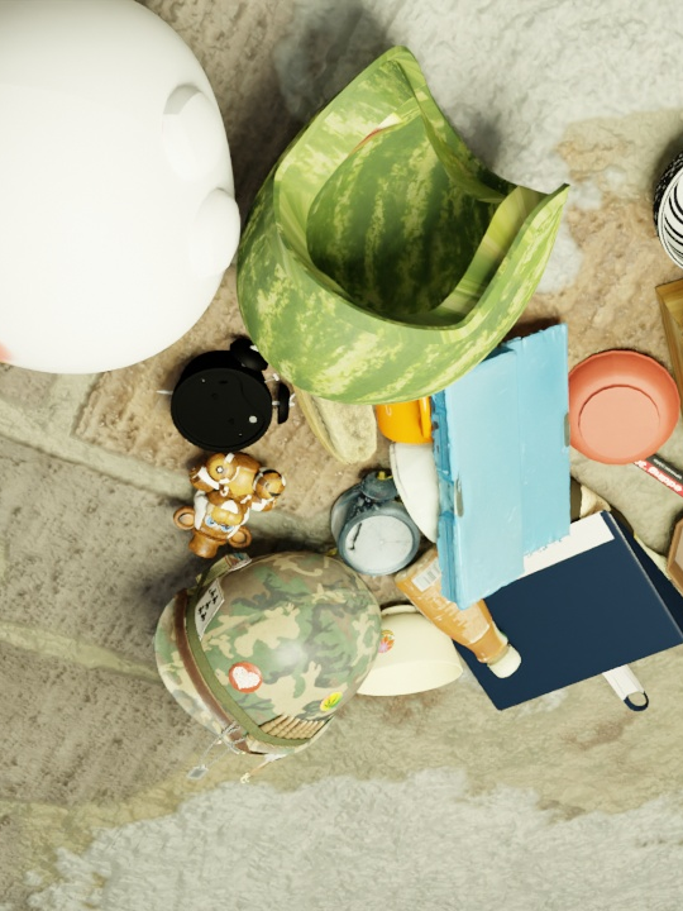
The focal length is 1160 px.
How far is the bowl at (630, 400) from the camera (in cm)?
112.4
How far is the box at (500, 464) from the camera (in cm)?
106.4
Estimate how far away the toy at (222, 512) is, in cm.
110.4
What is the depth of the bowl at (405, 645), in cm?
123.2
